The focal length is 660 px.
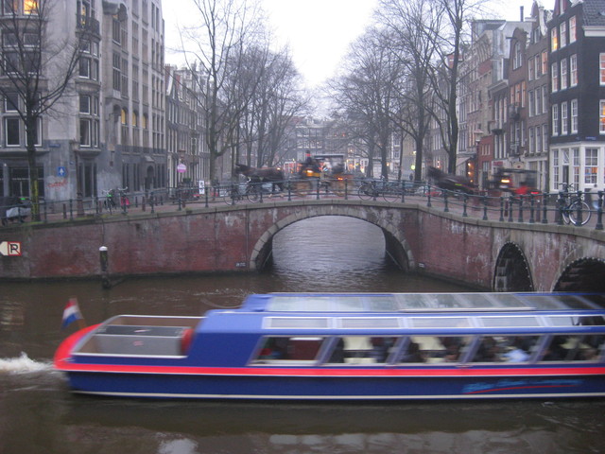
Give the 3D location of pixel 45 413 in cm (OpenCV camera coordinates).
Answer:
(-495, 360, 1266)

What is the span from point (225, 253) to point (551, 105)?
1995cm

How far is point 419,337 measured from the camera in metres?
12.3

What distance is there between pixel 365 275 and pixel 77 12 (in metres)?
21.7

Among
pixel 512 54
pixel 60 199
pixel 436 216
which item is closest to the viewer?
pixel 436 216

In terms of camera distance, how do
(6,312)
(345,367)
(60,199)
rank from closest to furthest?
(345,367) < (6,312) < (60,199)

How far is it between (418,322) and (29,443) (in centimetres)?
735

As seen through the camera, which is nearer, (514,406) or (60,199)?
(514,406)

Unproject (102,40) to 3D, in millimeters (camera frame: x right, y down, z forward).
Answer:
(-12028, -11232, 39469)

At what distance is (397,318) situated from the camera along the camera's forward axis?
41.4 feet

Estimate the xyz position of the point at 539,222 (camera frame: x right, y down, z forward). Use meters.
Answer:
(6.83, -0.12, 18.92)

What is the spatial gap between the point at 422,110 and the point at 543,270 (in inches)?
820

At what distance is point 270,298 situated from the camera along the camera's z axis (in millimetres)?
13828

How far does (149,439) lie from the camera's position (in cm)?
1164

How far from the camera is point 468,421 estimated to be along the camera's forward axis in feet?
40.4

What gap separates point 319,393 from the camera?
12.4 m

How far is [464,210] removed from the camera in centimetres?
2373

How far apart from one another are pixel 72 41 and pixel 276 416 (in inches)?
1070

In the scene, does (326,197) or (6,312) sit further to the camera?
(326,197)

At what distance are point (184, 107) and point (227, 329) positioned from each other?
54.8 meters

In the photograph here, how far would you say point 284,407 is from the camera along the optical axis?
41.7ft

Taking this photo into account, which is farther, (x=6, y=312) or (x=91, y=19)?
(x=91, y=19)

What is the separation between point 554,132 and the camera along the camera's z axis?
35.2 m
